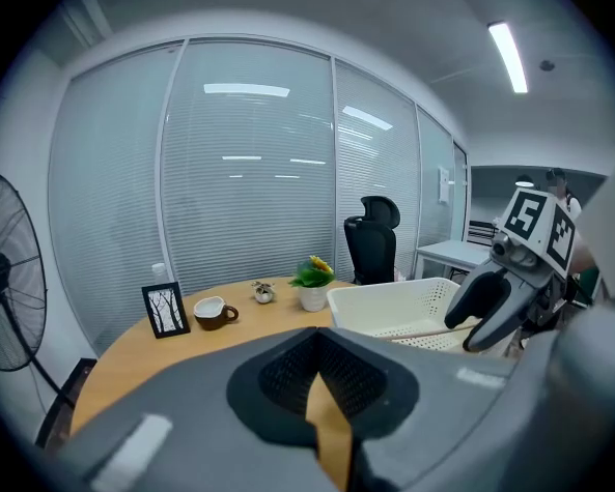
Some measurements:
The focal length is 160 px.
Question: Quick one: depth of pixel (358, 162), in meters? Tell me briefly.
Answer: From the lens, pixel (358, 162) is about 1.032 m away.

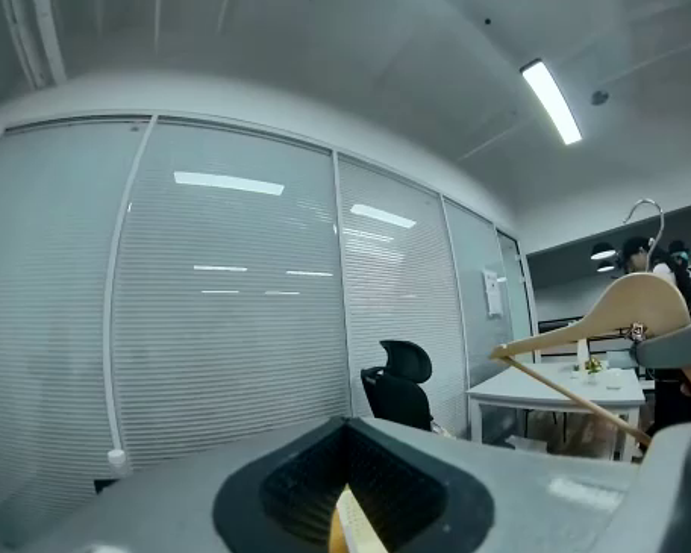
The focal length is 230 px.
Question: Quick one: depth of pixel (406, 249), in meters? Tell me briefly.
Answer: From the lens, pixel (406, 249) is about 1.515 m away.

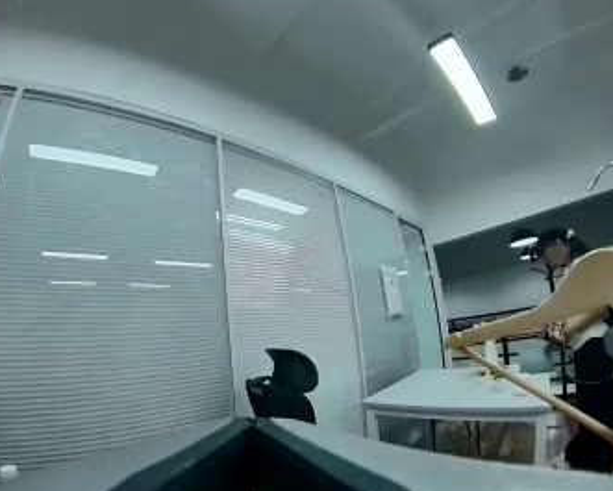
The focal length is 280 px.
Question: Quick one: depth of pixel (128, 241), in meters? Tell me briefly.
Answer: From the lens, pixel (128, 241) is about 1.020 m away.

